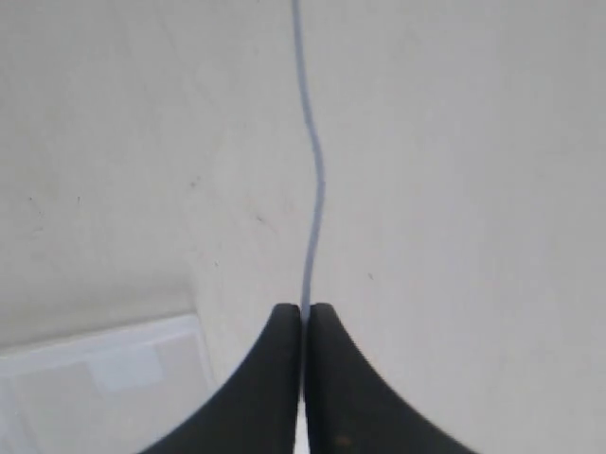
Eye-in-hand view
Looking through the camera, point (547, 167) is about 22 centimeters away.
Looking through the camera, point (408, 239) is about 22 centimeters away.
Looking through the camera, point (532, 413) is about 28 centimeters away.
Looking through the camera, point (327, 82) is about 18 centimeters away.
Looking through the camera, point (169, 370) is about 23 centimeters away.
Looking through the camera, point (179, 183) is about 19 centimeters away.
